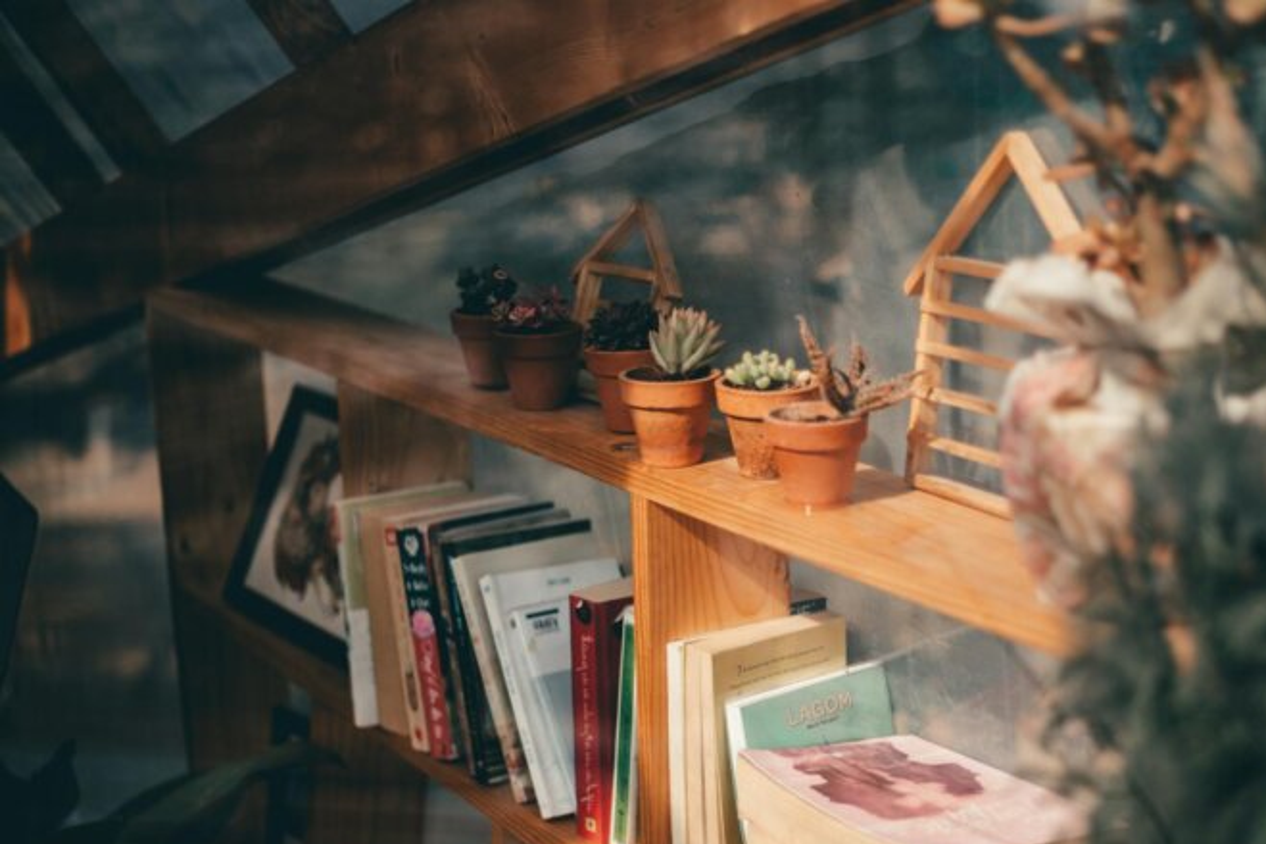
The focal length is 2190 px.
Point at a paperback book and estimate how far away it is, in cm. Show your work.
Pixel: (542, 666)
Edge pixels: (536, 570), (548, 818)
Size in the image = sqrt((548 - 536)^2 + (818 - 570)^2) = 248 px
True size: about 18.7 cm
Distance from the camera = focal length * true size / size in the image = 2190 * 18.7 / 248 = 165.1 cm
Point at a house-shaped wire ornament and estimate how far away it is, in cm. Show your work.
Pixel: (946, 312)
Edge pixels: (930, 493), (1015, 131)
Size in the image = sqrt((1015 - 930)^2 + (493 - 131)^2) = 372 px
True size: about 23.5 cm
Distance from the camera = focal length * true size / size in the image = 2190 * 23.5 / 372 = 138.3 cm
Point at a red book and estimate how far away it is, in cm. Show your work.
Pixel: (596, 698)
Edge pixels: (592, 841), (600, 585)
Size in the image = sqrt((600 - 592)^2 + (841 - 585)^2) = 256 px
True size: about 18.6 cm
Distance from the camera = focal length * true size / size in the image = 2190 * 18.6 / 256 = 159.1 cm
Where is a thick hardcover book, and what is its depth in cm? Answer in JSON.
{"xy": [913, 825], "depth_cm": 132.6}
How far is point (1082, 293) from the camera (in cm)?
110.3
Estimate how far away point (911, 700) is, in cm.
159.1
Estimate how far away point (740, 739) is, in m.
1.446
